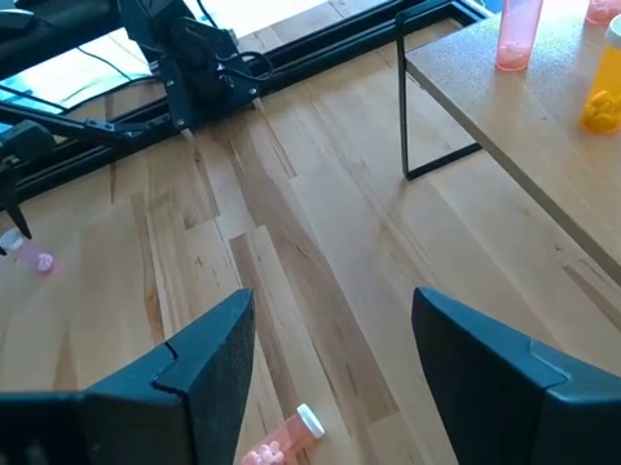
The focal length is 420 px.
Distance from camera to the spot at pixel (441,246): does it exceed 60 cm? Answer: no
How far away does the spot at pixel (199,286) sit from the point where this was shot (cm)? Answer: It's about 42.7 cm away.
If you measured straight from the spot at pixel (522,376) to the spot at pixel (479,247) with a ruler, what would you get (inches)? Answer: Around 13.7 in.
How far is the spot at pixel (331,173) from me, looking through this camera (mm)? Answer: The camera is 480 mm from the spot at pixel (331,173).
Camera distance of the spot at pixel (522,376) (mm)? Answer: Its depth is about 64 mm.
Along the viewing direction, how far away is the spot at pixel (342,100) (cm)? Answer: It's 55.2 cm away.
